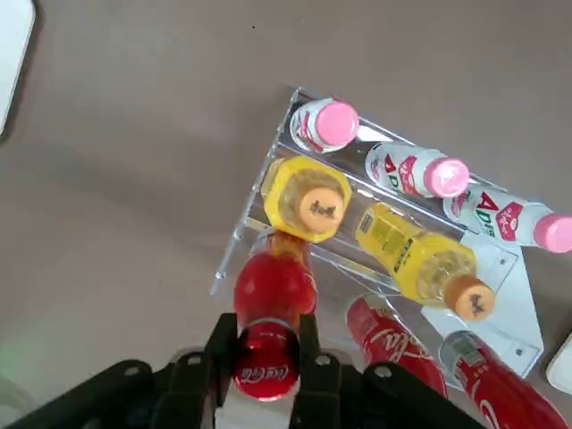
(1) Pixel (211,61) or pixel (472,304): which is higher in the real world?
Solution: pixel (472,304)
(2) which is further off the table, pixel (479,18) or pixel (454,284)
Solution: pixel (454,284)
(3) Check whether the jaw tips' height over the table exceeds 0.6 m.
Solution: No
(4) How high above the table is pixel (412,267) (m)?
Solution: 0.259
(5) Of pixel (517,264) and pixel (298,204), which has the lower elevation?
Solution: pixel (517,264)
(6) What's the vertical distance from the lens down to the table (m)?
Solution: 0.525
